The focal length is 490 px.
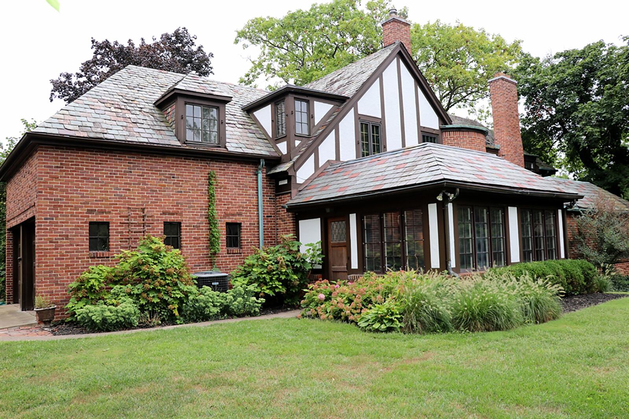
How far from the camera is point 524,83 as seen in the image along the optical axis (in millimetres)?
25906

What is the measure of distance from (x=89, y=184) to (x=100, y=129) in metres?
1.36

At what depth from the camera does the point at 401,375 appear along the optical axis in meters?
5.63

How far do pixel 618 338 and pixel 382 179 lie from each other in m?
5.90

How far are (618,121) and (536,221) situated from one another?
39.8 feet

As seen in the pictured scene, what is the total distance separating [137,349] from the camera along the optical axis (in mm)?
7215

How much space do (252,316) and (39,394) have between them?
5.88 meters

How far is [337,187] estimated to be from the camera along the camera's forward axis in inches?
498

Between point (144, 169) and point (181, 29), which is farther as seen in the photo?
point (181, 29)

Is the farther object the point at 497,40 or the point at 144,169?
the point at 497,40

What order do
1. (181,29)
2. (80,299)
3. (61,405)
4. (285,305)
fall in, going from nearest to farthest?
(61,405)
(80,299)
(285,305)
(181,29)

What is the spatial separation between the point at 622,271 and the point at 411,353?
15.9 m

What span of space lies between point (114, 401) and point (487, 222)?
369 inches

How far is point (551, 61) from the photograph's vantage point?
25.5 m

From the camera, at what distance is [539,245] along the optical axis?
13.5 m

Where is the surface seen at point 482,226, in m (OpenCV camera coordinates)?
(4.00, 0.42, 11.67)

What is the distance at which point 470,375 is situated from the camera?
5520 millimetres

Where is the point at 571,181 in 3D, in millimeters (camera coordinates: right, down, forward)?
(11253, -1216, 21578)

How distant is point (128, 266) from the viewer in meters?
10.3

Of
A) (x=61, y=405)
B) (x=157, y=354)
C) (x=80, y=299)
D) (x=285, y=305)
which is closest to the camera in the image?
(x=61, y=405)

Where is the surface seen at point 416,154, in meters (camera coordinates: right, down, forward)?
(2.51, -1.36, 12.16)

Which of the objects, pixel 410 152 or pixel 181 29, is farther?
pixel 181 29

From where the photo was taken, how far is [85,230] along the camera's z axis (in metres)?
11.0
